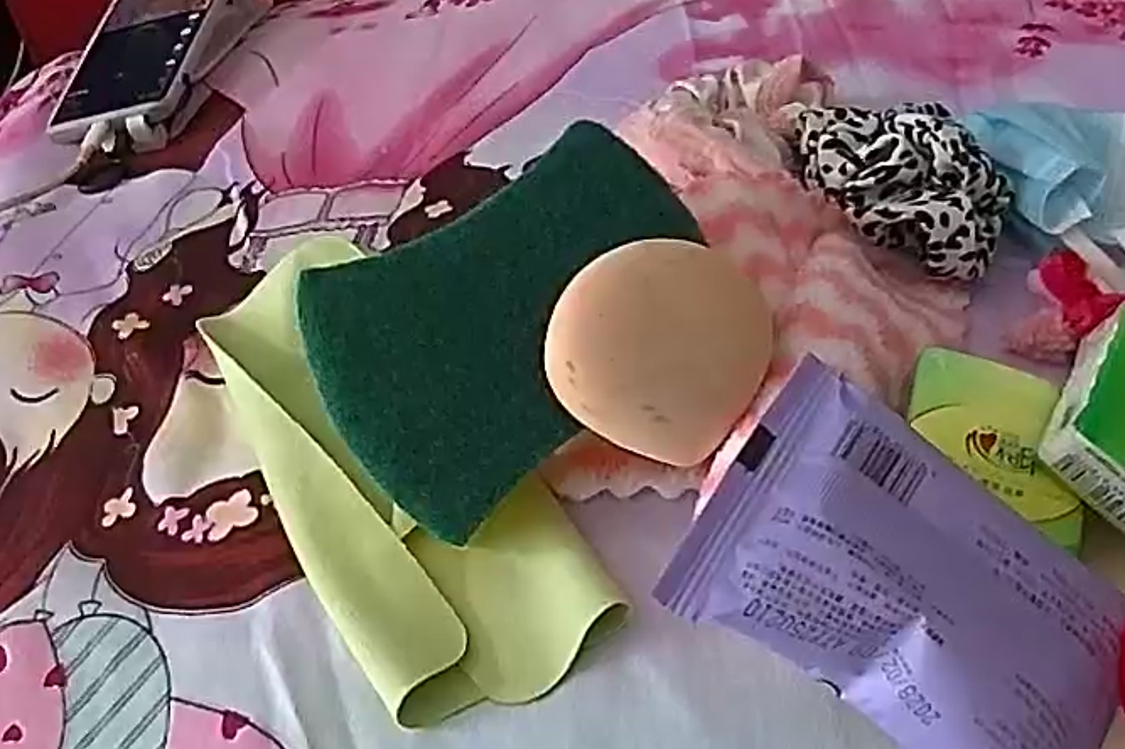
If the image were displayed upside down on a monitor, which of the purple packet @ (844, 545) or the sponge would a viewer see further up the screen?
a. the purple packet
b. the sponge
=> a
Which side edge of the image is the pink-white fluffy cloth @ (862, 309) not close to, right or left?
a. right
b. left
=> b
If the camera image were flipped horizontally, on which side of the purple packet @ (844, 545) would the sponge appear, right or left?
a. right
b. left
=> a
If the purple packet @ (844, 545) is to end up where the sponge is now, must it go left or right in the camera view?
a. left
b. right
=> a
From the middle of the image, which direction, right or left, should a sideways sweep go so that it reaches the border having never met the pink-white fluffy cloth @ (862, 309)?
a. right
b. left
=> b
Would a line sliding down from the top of the photo reach the purple packet @ (844, 545) before the sponge?
a. yes
b. no
=> b
